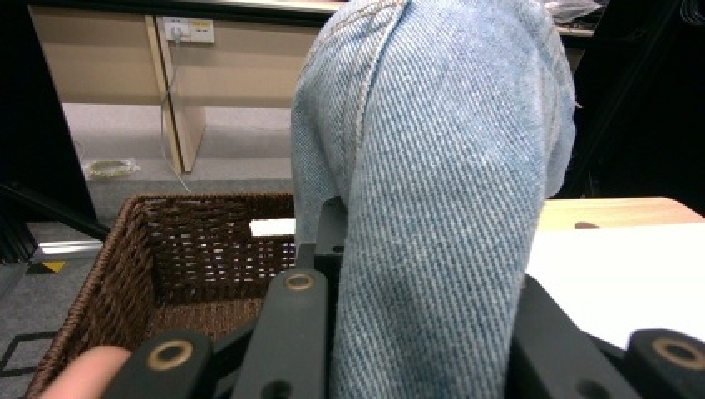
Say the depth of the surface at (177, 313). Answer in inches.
13.0 in or so.

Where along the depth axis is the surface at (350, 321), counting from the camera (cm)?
6.8 cm or so.

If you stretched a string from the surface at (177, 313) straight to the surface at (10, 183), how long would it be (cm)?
My estimate is 119.4 cm.

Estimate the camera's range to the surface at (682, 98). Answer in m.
Roughly 1.170 m.

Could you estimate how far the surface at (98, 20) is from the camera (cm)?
It's about 133.7 cm away.

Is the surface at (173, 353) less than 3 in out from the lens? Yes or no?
yes

